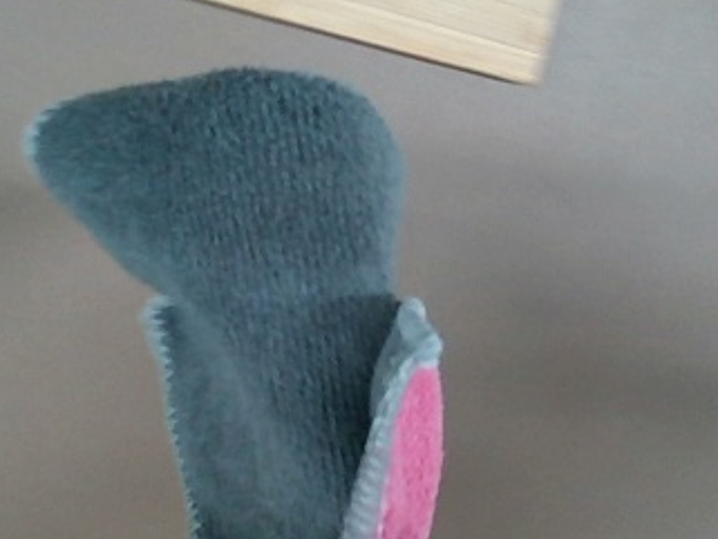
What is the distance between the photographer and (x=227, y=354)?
0.16 meters

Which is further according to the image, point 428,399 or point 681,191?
point 681,191

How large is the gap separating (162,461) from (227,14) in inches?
10.49

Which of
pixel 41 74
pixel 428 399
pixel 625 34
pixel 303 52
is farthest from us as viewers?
pixel 625 34

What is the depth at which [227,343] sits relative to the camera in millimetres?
158

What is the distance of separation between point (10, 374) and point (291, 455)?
0.39 metres

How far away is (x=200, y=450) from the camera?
0.544ft

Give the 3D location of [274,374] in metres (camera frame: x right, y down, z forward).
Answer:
(-0.015, 0.019, 0.157)

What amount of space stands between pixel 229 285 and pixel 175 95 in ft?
0.11

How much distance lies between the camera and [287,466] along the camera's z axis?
0.521ft

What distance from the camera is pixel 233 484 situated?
0.16m

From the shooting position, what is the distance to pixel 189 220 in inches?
6.12

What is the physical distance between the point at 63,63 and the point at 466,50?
22.4 cm

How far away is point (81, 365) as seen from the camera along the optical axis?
1.669 ft

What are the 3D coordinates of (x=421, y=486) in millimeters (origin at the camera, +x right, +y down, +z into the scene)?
(11, 38, 151)

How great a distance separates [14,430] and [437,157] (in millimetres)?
295

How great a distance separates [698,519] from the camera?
2.227 feet

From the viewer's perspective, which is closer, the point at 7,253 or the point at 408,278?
the point at 7,253

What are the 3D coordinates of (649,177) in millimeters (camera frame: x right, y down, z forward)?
(199, -62, 582)

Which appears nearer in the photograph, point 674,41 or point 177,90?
point 177,90

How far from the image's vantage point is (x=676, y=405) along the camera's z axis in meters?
0.64

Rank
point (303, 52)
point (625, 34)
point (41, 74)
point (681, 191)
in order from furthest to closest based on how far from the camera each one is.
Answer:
point (681, 191) → point (625, 34) → point (303, 52) → point (41, 74)

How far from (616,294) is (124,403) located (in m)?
0.33
